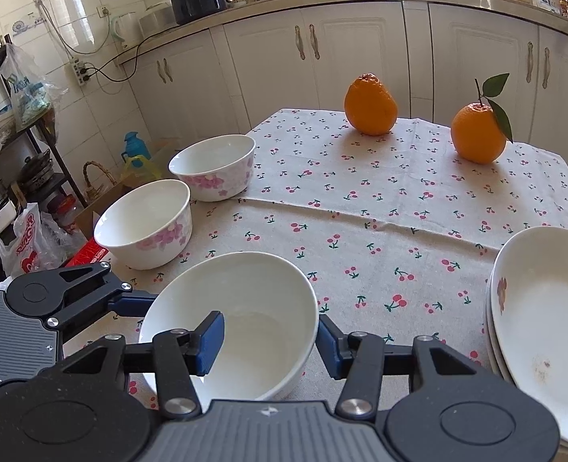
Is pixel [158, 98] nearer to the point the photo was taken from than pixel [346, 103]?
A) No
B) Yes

A

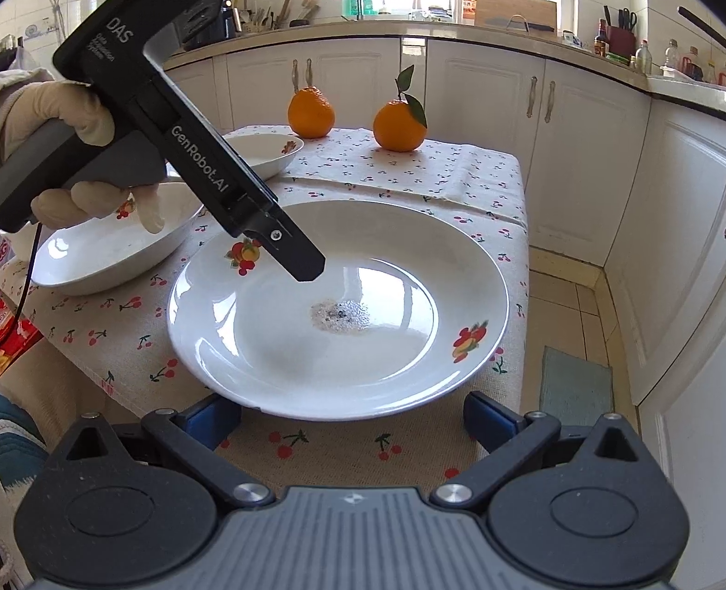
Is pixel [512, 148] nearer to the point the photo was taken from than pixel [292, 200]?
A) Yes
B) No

B

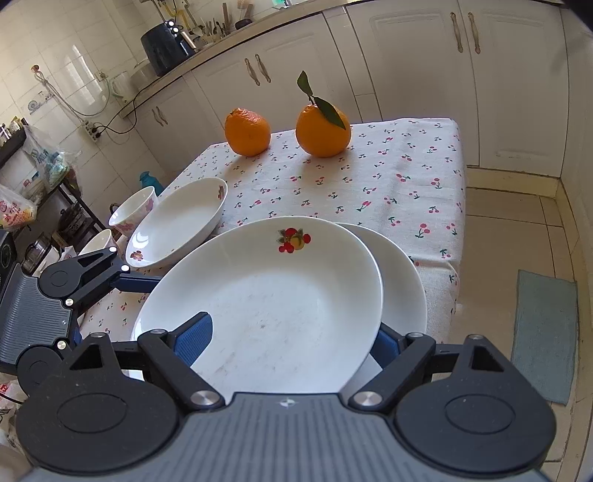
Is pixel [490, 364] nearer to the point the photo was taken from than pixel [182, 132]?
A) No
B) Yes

B

